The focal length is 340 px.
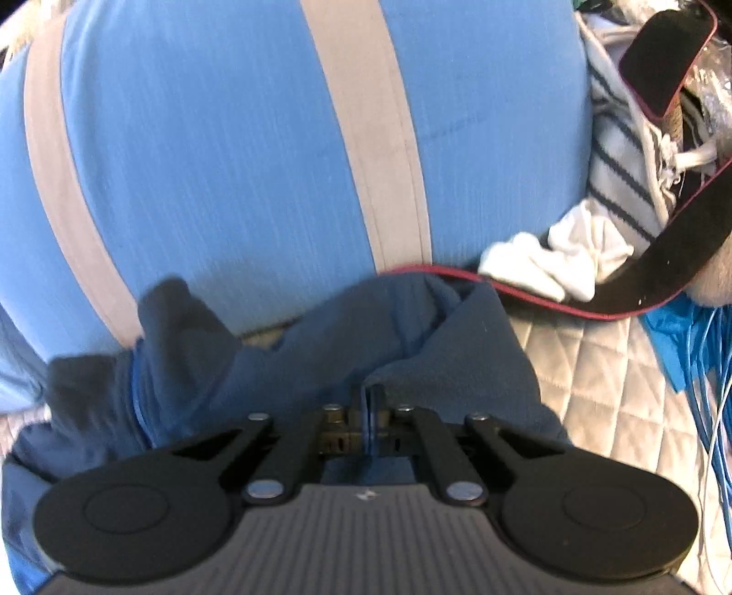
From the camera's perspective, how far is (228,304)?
197 mm

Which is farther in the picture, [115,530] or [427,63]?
[427,63]

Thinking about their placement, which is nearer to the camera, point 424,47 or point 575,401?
point 424,47

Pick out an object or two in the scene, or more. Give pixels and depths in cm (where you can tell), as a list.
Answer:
- black strap (664, 265)
- navy cloth (412, 329)
- striped garment (618, 159): 19.8 cm
- pillow (275, 137): 14.2 cm

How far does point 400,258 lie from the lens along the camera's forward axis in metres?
0.20

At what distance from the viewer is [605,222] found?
0.680 ft

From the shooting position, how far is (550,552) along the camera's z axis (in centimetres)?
3.6

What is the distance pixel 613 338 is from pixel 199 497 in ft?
0.84

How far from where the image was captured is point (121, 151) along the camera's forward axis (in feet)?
0.44

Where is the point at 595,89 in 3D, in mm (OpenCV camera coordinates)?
(172, -166, 170)

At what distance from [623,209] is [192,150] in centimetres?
29.8

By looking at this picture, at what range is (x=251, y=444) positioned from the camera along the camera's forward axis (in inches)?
2.91

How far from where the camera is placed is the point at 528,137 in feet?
0.56

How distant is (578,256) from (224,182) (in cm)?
22.2

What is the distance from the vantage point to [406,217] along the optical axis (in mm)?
185

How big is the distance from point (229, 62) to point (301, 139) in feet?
0.18

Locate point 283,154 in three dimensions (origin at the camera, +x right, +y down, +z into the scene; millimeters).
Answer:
(-40, -75, 149)

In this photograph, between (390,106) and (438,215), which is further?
(438,215)
